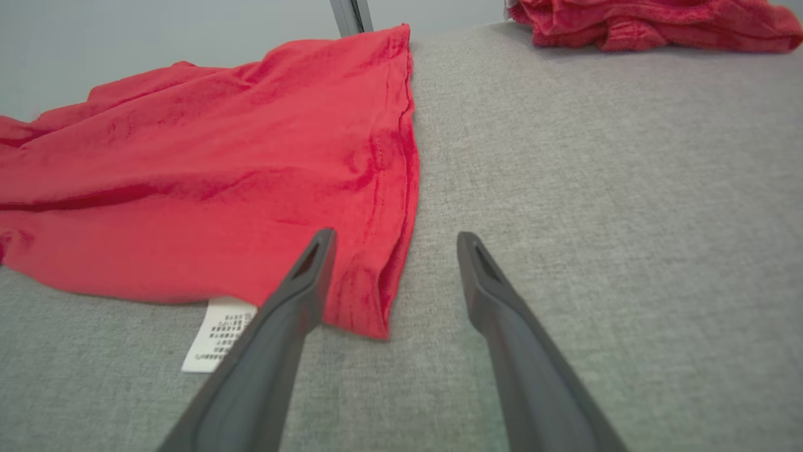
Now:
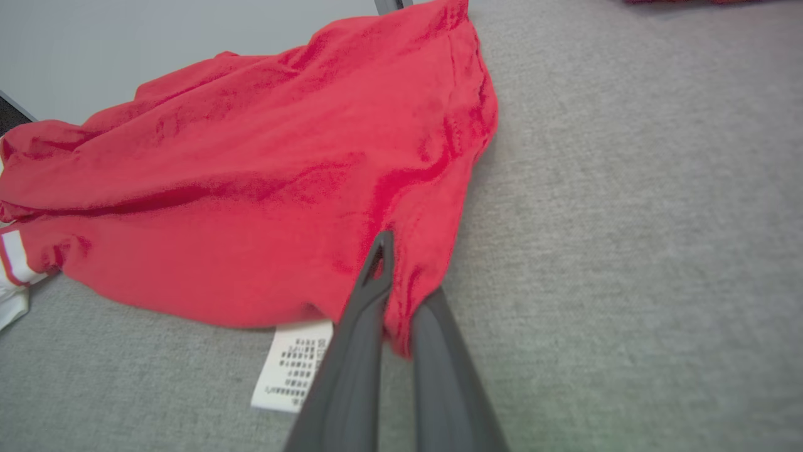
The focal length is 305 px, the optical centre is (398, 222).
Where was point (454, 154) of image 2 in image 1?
[377, 168]
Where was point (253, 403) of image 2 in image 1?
[183, 370]
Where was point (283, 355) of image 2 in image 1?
[213, 329]
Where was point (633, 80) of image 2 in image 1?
[523, 111]
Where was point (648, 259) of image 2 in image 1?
[507, 249]
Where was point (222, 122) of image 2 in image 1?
[174, 128]
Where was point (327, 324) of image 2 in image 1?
[252, 303]
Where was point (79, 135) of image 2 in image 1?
[26, 133]
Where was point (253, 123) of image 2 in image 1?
[203, 130]
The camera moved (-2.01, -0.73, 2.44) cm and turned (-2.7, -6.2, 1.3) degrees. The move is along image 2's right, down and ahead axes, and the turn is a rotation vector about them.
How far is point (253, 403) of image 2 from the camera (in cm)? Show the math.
Match in image 1: (183, 370)
Lens distortion: small
Corrected for the turn = (183, 370) rotated by (2.7, 6.2, -1.3) degrees = (236, 348)
Parallax in y = 348 - 403 = -55 px
Pixels from centre = 348 - 222 = 126 px
Depth = (focal length · move down - pixels from centre · move ahead) / parallax = (305 · (-0.73) - 126 · 2.44) / (-55) = (-222.65 - 307.44) / (-55) = -530.09 / (-55) = 9.6 cm
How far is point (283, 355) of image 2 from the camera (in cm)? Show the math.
Match in image 1: (213, 329)
Lens distortion: small
Corrected for the turn = (213, 329) rotated by (2.7, 6.2, -1.3) degrees = (260, 311)
Parallax in y = 311 - 355 = -44 px
Pixels from centre = 311 - 222 = 89 px
Depth = (focal length · move down - pixels from centre · move ahead) / parallax = (305 · (-0.73) - 89 · 2.44) / (-44) = (-222.65 - 217.16) / (-44) = -439.81 / (-44) = 10.0 cm
